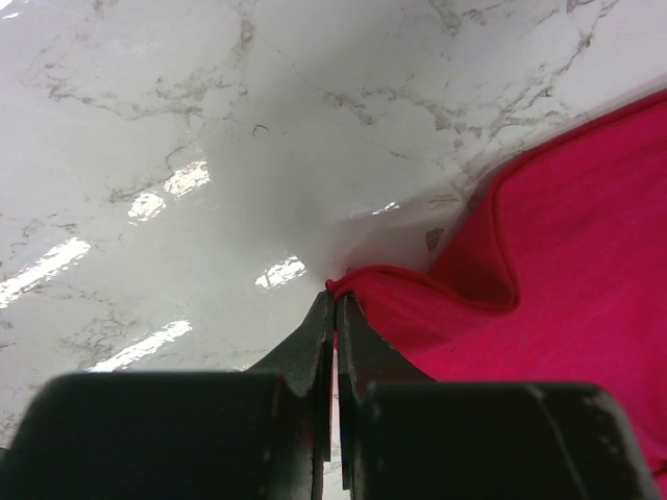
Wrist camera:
Using depth, how far is point (369, 314) from point (389, 226) (centimetres)? -> 4.2 centimetres
i need the depth for point (557, 186)
I need it in centimetres. -> 14.9 centimetres
camera to point (369, 314) longer than camera to point (389, 226)? Return a boolean. -> True
